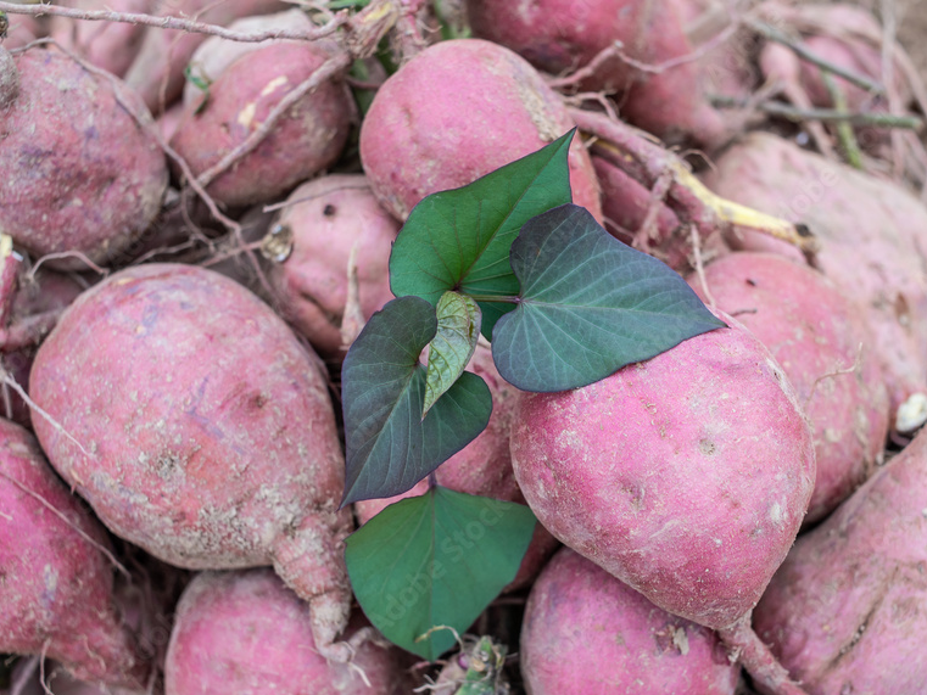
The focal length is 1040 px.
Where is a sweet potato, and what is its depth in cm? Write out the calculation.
Location: (197, 430)
Endpoints: (81, 298), (347, 612)
Size in the image = √((347 - 81)² + (612 - 298)²) = 412 px
True size ≈ 15.2 cm
Distance from the camera = focal length · true size / size in the image = 1040 · 15.2 / 412 = 38.4 cm
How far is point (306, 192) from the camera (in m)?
0.43
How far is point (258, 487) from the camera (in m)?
0.38
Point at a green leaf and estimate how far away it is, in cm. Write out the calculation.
Location: (588, 304)
Endpoints: (498, 321), (698, 300)
Size in the image = √((698 - 498)² + (321 - 300)²) = 201 px
True size ≈ 6.5 cm
Distance from the camera = focal length · true size / size in the image = 1040 · 6.5 / 201 = 33.6 cm
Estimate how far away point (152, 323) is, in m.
0.38
